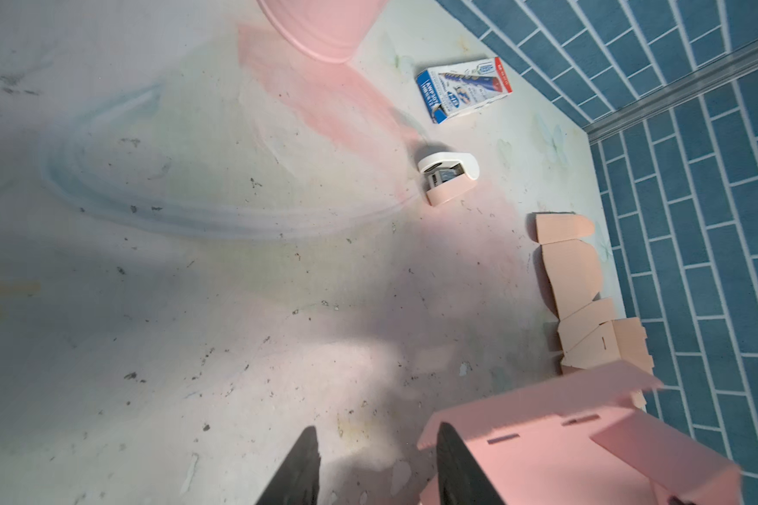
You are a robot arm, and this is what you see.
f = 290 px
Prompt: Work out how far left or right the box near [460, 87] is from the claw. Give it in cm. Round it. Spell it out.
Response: right ten centimetres

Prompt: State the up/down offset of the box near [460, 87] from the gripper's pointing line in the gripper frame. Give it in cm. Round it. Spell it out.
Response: up eleven centimetres

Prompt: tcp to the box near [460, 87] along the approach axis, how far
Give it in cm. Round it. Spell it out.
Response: thirty-two centimetres

